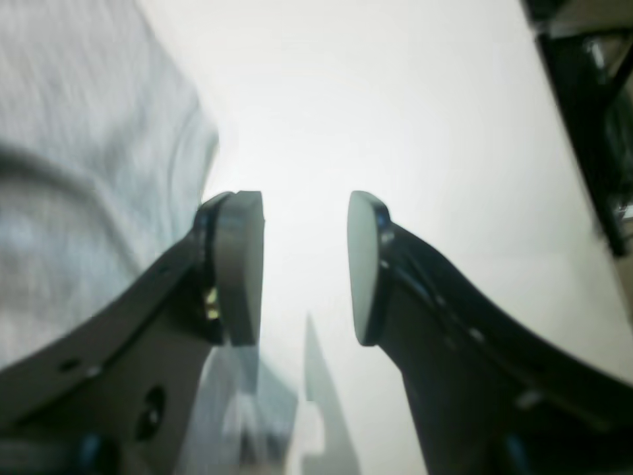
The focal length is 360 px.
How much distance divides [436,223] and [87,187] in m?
0.224

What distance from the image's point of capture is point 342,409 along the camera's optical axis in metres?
0.215

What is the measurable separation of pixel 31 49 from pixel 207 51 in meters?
0.100

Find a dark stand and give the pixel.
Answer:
(614, 132)

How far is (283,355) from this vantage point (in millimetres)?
213

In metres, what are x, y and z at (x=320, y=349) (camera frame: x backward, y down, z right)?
(-0.219, 0.068, 0.002)

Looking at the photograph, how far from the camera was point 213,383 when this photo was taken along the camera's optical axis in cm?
19.9

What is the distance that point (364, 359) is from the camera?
225 mm

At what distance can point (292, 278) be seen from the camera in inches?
8.85

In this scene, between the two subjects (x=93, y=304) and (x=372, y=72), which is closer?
(x=93, y=304)

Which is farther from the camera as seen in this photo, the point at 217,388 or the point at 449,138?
the point at 449,138

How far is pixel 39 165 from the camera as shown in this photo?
7.85 inches

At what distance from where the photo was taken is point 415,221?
0.258m

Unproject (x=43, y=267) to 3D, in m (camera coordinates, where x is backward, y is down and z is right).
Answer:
(-0.192, 0.016, -0.143)

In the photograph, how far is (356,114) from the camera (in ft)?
0.872

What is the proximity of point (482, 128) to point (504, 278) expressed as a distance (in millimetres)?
124

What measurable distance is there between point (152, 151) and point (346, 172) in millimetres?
124

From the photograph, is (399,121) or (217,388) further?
(399,121)

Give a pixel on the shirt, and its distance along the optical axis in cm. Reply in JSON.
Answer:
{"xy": [35, 164], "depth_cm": 19.9}
